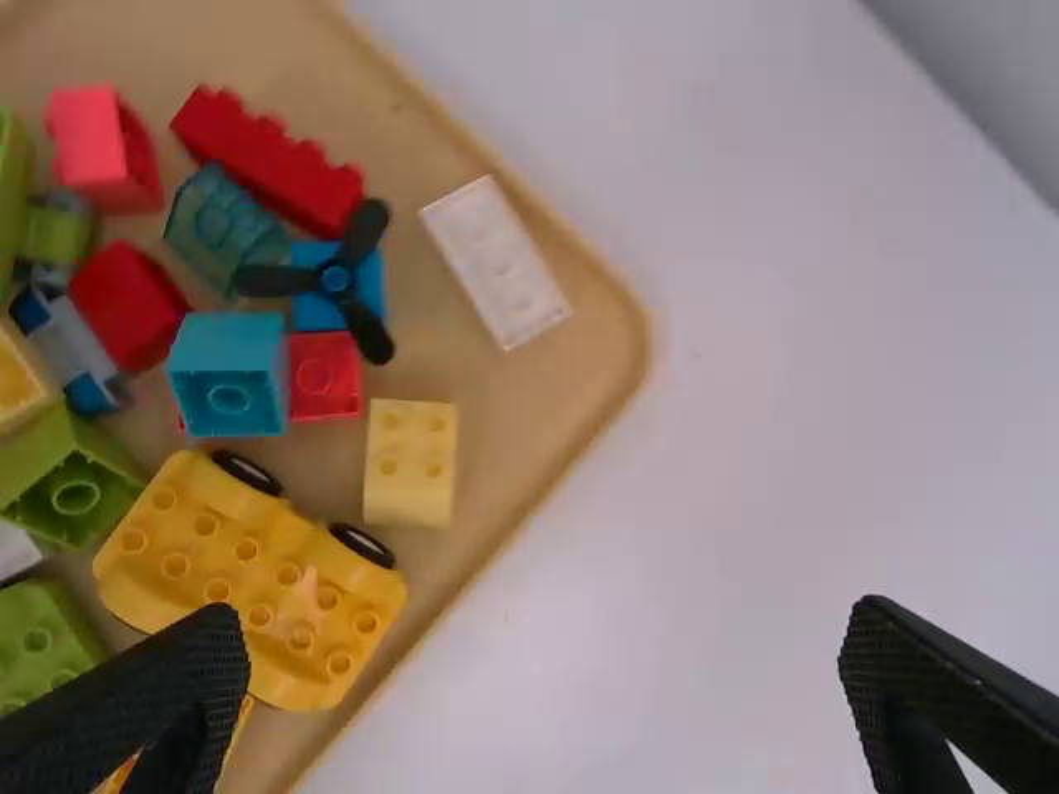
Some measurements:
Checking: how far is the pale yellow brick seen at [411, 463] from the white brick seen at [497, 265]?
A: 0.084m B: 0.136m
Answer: A
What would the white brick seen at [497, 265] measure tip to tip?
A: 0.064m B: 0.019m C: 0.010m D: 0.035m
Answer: A
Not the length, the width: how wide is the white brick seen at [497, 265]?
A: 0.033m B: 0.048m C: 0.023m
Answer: A
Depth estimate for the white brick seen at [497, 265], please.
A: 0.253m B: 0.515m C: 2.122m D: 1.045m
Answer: A
